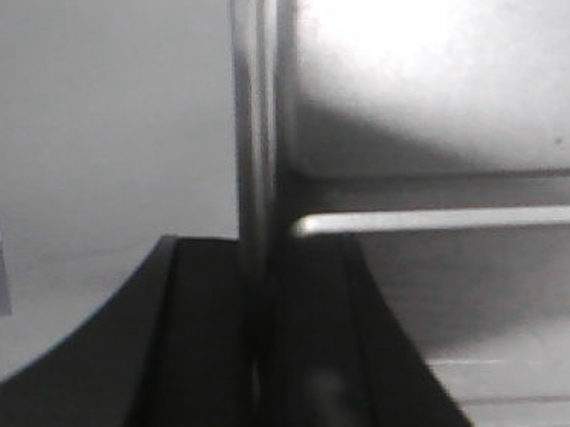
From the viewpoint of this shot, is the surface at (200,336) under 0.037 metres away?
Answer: no
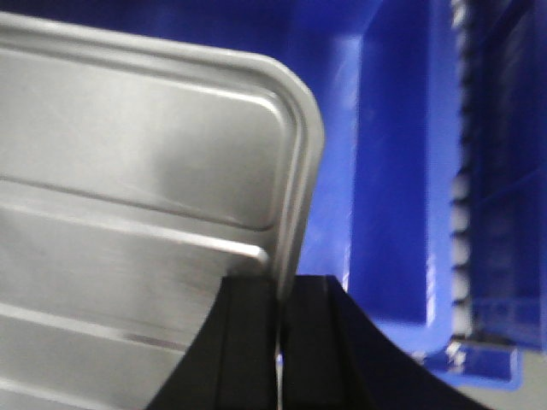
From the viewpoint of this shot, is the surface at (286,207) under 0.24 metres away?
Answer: yes
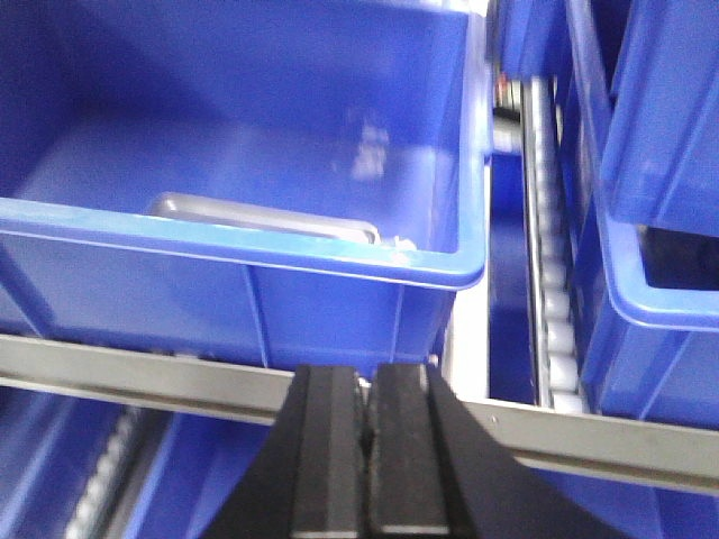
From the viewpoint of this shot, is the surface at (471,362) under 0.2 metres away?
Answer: no
